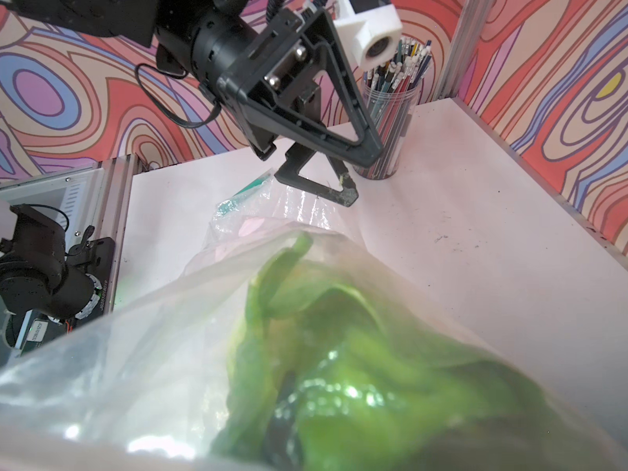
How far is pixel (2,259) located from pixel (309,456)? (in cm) 33.4 centimetres
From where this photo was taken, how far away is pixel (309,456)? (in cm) 15.8 centimetres
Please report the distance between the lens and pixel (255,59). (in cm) 14.4 centimetres
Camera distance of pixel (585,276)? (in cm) 38.1 centimetres
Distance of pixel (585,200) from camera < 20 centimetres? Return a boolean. False
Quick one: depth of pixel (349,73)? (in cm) 15.3 centimetres
